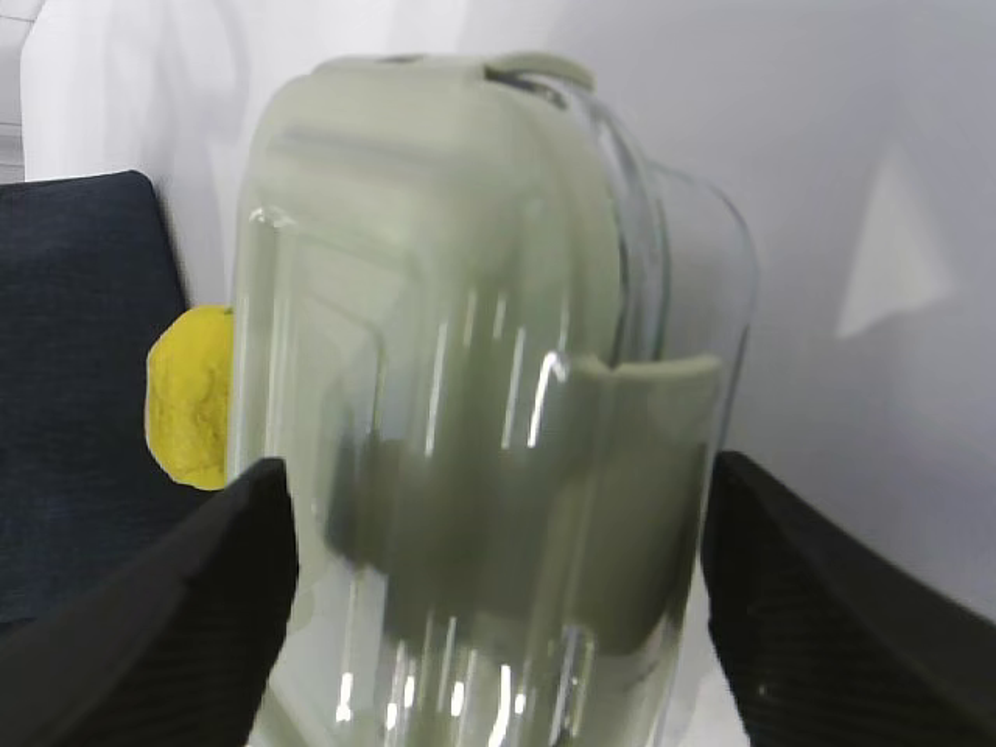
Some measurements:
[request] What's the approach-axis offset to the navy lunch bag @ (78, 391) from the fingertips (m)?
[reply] about 0.180m
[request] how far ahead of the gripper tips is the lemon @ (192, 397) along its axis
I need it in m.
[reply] about 0.136m
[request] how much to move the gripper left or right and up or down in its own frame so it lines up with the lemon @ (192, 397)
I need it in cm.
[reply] 10.1cm left / 5.2cm down
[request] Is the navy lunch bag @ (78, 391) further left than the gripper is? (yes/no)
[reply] yes
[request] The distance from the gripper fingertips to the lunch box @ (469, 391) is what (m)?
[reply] about 0.030m
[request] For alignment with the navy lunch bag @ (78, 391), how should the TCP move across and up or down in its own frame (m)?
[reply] 0.165m left / 0.073m down
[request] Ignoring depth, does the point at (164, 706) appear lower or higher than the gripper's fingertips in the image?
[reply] lower
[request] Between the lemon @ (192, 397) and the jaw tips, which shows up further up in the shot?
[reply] the lemon @ (192, 397)
